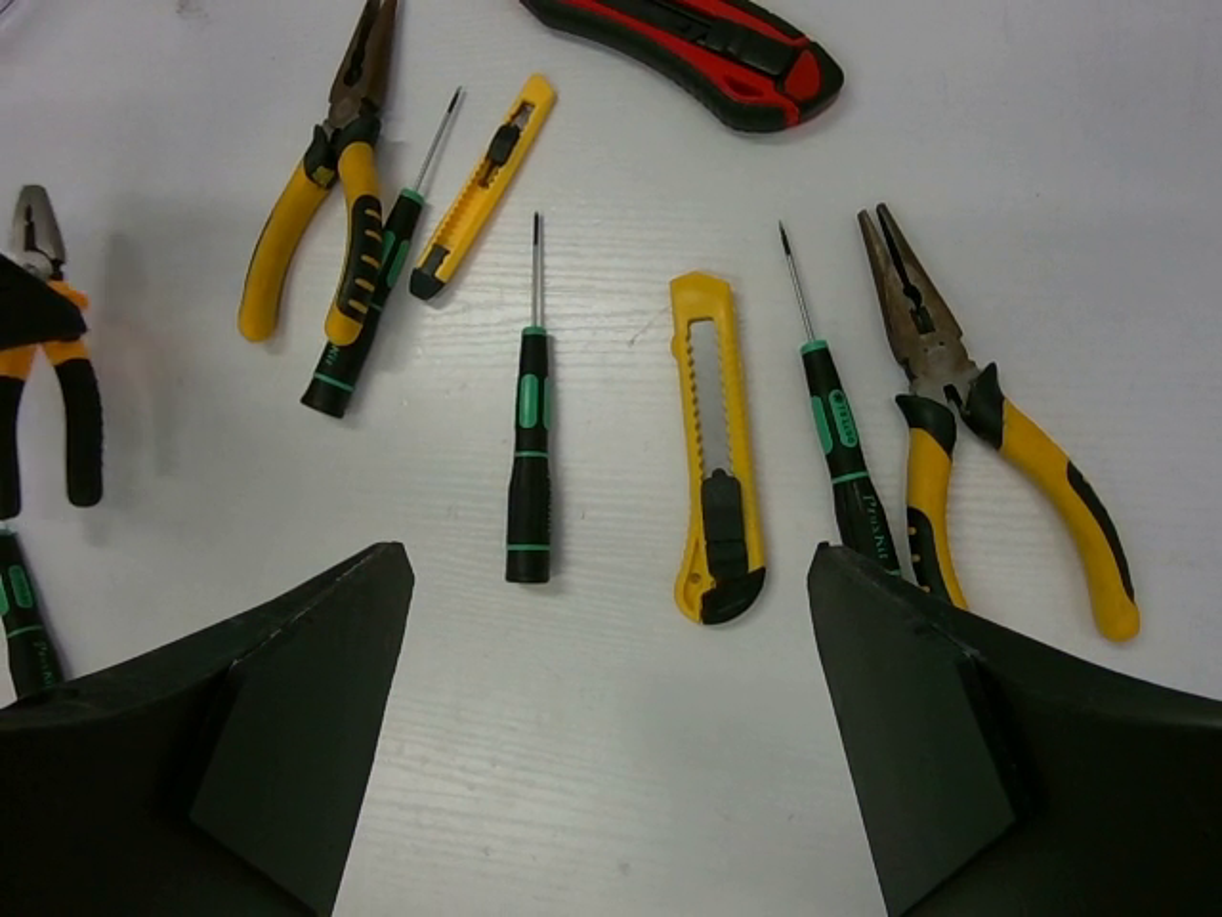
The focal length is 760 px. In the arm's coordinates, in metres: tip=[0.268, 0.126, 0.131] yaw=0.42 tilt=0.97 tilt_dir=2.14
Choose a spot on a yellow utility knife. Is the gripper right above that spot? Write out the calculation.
Yellow utility knife: pixel (711, 449)
Spot straight below the gripper: (684, 546)
Error right in the picture ≈ 0.010 m
Error up in the picture ≈ 0.035 m
Picture right, in the arm's axes = (cos(yaw), sin(yaw)) = (cos(0.42), sin(0.42)) = (0.913, 0.408)
Picture up, in the arm's axes = (-sin(yaw), cos(yaw)) = (-0.408, 0.913)
Move = error right × picture right + error up × picture up = 0.010 × (0.913, 0.408) + 0.035 × (-0.408, 0.913) = (-0.005, 0.036) m
Target = tip + move = (0.268, 0.126) + (-0.005, 0.036) = (0.263, 0.162) m
Length of the move = √((-0.005)² + 0.036²) = 0.036 m
Lined up (within 0.02 m)? 0.036 ≥ 0.02, so no
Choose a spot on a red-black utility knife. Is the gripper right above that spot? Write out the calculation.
Red-black utility knife: pixel (697, 46)
Spot straight below the gripper: (684, 546)
Error right in the picture ≈ 0.010 m
Error up in the picture ≈ 0.182 m
Picture right, in the arm's axes = (cos(yaw), sin(yaw)) = (cos(0.42), sin(0.42)) = (0.913, 0.408)
Picture up, in the arm's axes = (-sin(yaw), cos(yaw)) = (-0.408, 0.913)
Move = error right × picture right + error up × picture up = 0.010 × (0.913, 0.408) + 0.182 × (-0.408, 0.913) = (-0.065, 0.170) m
Target = tip + move = (0.268, 0.126) + (-0.065, 0.170) = (0.203, 0.296) m
Length of the move = √((-0.065)² + 0.170²) = 0.182 m
Lined up (within 0.02 m)? 0.182 ≥ 0.02, so no
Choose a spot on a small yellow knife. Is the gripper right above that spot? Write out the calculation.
Small yellow knife: pixel (482, 188)
Spot straight below the gripper: (684, 546)
Error right in the picture ≈ -0.079 m
Error up in the picture ≈ 0.142 m
Picture right, in the arm's axes = (cos(yaw), sin(yaw)) = (cos(0.42), sin(0.42)) = (0.913, 0.408)
Picture up, in the arm's axes = (-sin(yaw), cos(yaw)) = (-0.408, 0.913)
Move = error right × picture right + error up × picture up = -0.079 × (0.913, 0.408) + 0.142 × (-0.408, 0.913) = (-0.130, 0.097) m
Target = tip + move = (0.268, 0.126) + (-0.130, 0.097) = (0.138, 0.223) m
Length of the move = √((-0.130)² + 0.097²) = 0.162 m
Lined up (within 0.02 m)? 0.162 ≥ 0.02, so no
